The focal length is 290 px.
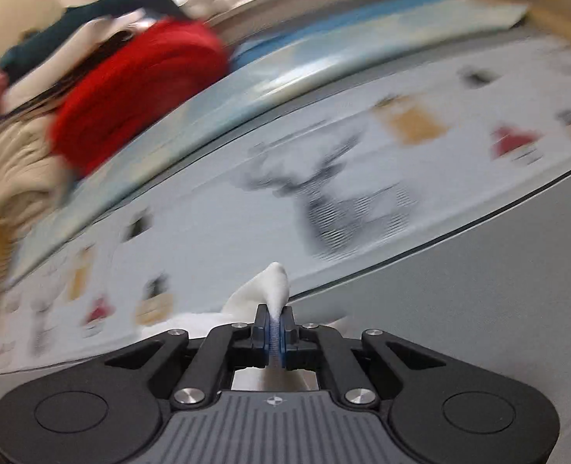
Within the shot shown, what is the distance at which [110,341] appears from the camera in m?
0.323

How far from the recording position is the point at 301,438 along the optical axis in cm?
4.4

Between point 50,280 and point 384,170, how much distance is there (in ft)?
2.359

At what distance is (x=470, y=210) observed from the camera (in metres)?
0.236

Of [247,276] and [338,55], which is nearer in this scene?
[247,276]

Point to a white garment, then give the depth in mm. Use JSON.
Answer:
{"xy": [276, 289], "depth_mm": 149}

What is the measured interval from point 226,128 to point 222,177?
138 millimetres

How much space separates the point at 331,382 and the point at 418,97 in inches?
16.49

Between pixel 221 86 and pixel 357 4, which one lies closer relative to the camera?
pixel 221 86

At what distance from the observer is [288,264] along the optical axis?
28.6 cm

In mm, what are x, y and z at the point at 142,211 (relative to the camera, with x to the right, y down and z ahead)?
(-254, -38, 476)

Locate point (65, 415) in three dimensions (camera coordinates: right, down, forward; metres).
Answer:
(-0.046, 0.038, 0.038)

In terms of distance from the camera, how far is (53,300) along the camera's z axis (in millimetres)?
458

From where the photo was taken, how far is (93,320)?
36.5cm

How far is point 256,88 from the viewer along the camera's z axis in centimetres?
56.5

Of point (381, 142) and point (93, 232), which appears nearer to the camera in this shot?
point (381, 142)

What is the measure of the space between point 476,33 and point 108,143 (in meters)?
0.995

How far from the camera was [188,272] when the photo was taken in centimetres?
33.6
